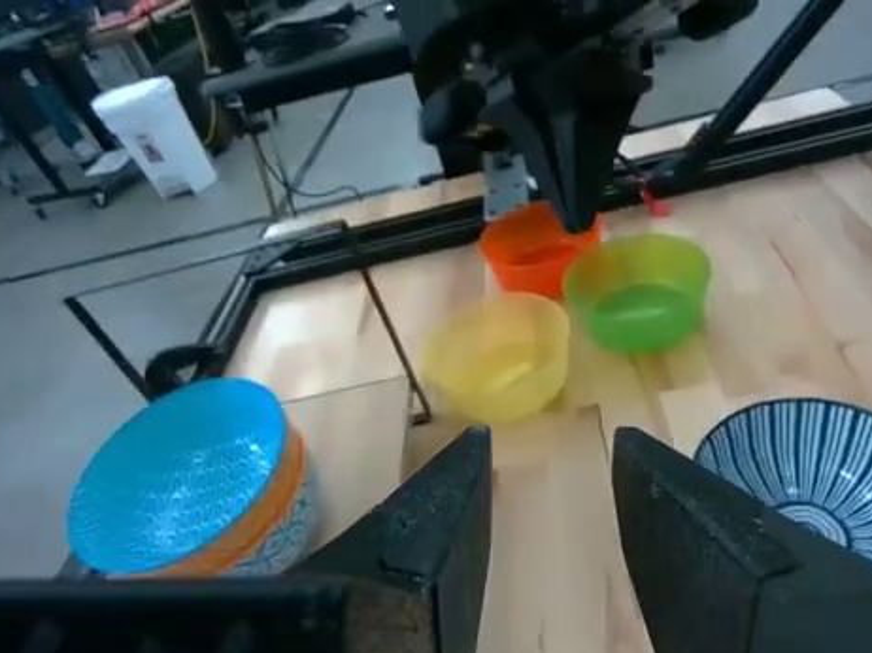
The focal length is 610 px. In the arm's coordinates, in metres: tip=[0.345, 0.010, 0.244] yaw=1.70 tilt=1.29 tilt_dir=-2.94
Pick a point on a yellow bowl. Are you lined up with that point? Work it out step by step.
Yellow bowl: at (497, 359)
Where the gripper would land if lowered straight down: below the picture
Error right in the picture ≈ -0.072 m
Error up in the picture ≈ 0.343 m
Picture right, in the arm's axes = (cos(yaw), sin(yaw)) = (cos(1.70), sin(1.70)) = (-0.129, 0.992)
Picture up, in the arm's axes = (-sin(yaw), cos(yaw)) = (-0.992, -0.129)
Move = error right × picture right + error up × picture up = -0.072 × (-0.129, 0.992) + 0.343 × (-0.992, -0.129) = (-0.331, -0.116) m
New position = tip + move = (0.345, 0.010) + (-0.331, -0.116) = (0.014, -0.106) m
Length of the move = √((-0.331)² + (-0.116)²) = 0.351 m
Lined up (within 0.02 m)? 0.351 ≥ 0.02, so no
